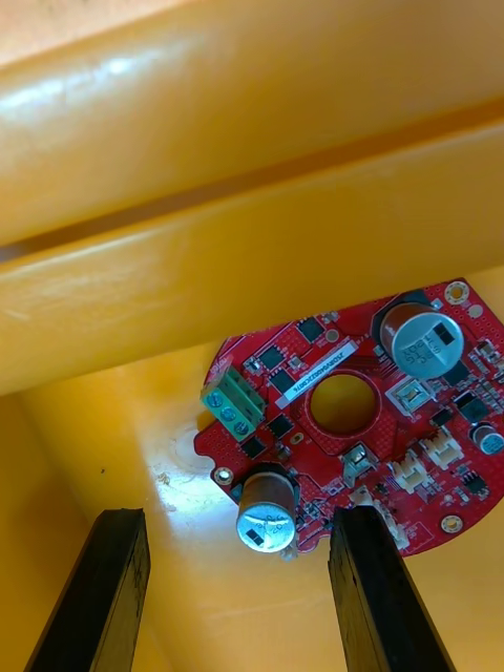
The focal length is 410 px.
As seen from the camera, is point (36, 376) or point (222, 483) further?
point (222, 483)

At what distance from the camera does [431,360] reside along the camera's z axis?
0.094 metres

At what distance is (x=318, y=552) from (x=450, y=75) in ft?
0.497

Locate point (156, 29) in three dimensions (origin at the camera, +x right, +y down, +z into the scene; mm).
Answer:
(-8, -27, 37)

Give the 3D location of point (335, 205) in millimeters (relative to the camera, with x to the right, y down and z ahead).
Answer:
(10, -12, 43)

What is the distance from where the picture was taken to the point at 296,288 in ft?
0.152

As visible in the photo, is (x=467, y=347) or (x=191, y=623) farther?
(x=191, y=623)

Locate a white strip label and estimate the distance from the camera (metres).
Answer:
(320,371), 0.114 metres

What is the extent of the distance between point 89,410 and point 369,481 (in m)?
0.086

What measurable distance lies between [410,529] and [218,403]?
0.238 feet

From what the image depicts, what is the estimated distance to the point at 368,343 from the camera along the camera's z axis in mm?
112

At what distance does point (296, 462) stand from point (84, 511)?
7.5cm

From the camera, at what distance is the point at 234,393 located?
0.109 meters

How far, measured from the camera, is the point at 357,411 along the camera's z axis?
4.77 inches

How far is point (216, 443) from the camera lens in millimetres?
124

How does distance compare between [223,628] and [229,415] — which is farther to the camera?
[223,628]

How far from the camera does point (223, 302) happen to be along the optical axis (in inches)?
1.85

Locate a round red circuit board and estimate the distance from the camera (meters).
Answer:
[356,421], 0.122 meters

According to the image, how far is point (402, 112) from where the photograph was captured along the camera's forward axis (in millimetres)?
40
